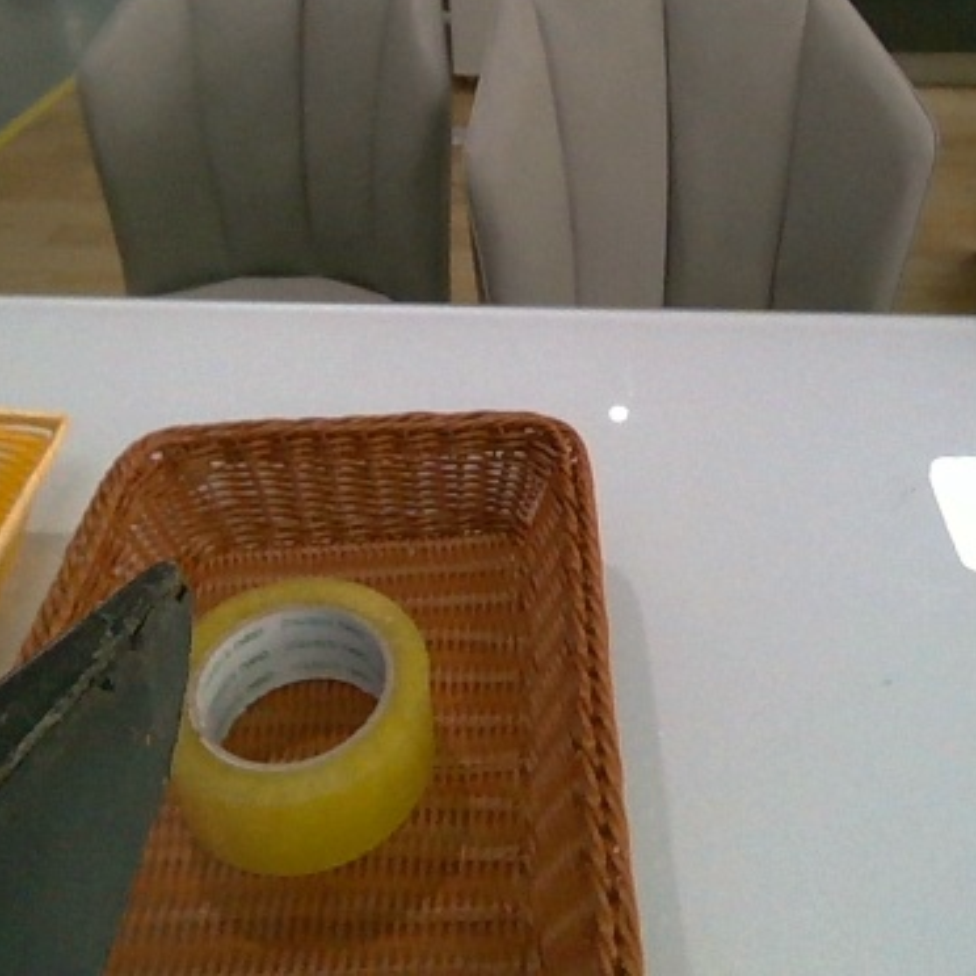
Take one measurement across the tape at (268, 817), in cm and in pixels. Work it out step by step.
Physical size ~ 12.1 cm
Edges: (303, 581), (303, 872)
Apparent size = 872 - 581 = 291 px
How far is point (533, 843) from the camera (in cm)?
42.1
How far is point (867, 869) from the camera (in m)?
0.429
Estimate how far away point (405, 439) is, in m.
0.560
